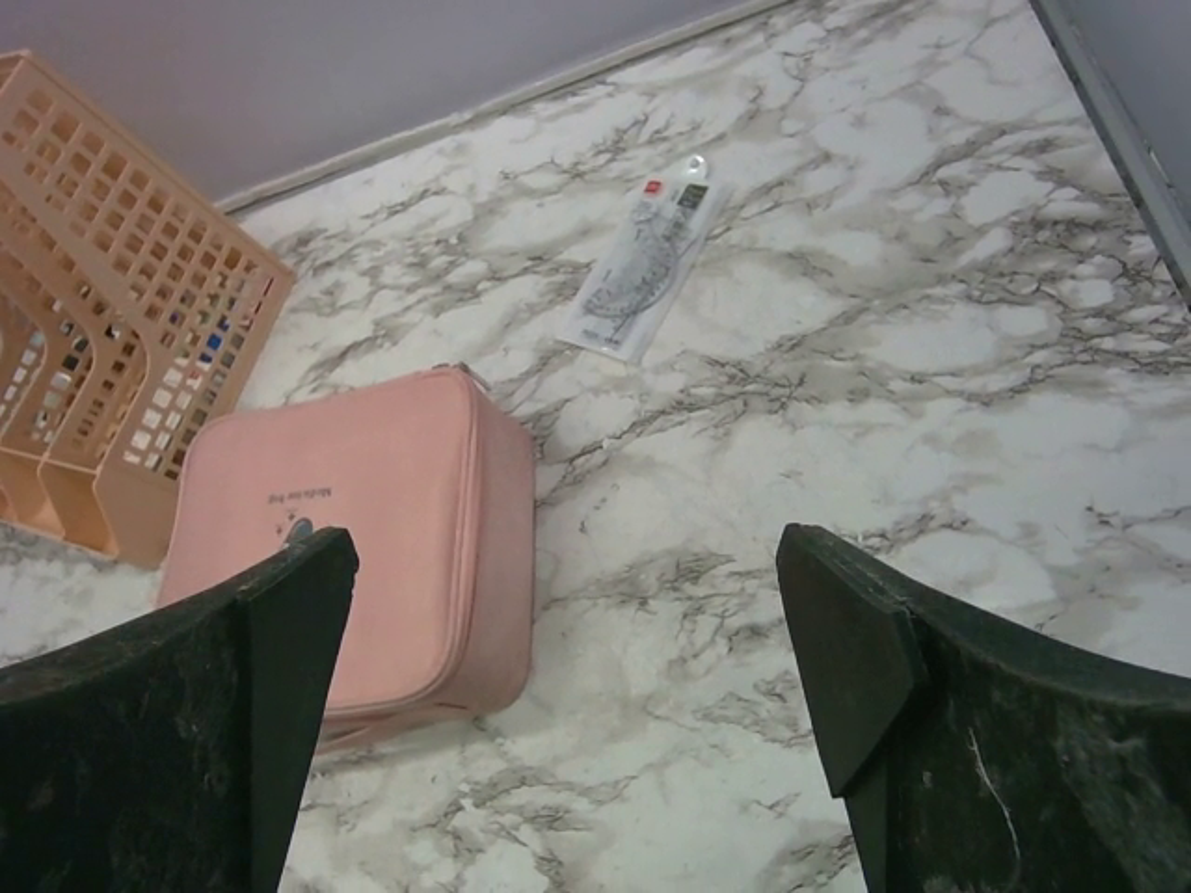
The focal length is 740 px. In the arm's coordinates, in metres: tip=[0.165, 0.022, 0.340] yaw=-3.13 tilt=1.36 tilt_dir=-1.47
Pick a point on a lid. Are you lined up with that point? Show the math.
Lid: at (374, 464)
Going straight down, the gripper lands at: (787, 713)
Offset right in the picture ≈ -0.234 m
Offset up in the picture ≈ 0.157 m
Picture right, in the arm's axes = (cos(yaw), sin(yaw)) = (cos(-3.13), sin(-3.13)) = (-1.000, -0.012)
Picture up, in the arm's axes = (-sin(yaw), cos(yaw)) = (0.012, -1.000)
Move = offset right * picture right + offset up * picture up = -0.234 * (-1.000, -0.012) + 0.157 * (0.012, -1.000) = (0.236, -0.154) m
Target = tip + move = (0.165, 0.022) + (0.236, -0.154) = (0.401, -0.132) m
Distance to move = sqrt(0.236^2 + (-0.154)^2) = 0.282 m
Lined up (within 0.02 m)? 0.282 >= 0.02, so no
